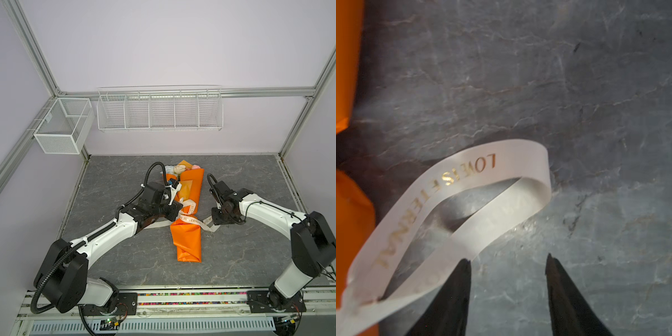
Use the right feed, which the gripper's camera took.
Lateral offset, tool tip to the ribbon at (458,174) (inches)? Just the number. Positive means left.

1.3

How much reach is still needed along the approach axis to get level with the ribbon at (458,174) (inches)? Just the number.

2.1

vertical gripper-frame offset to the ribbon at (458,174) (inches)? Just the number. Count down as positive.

-0.8

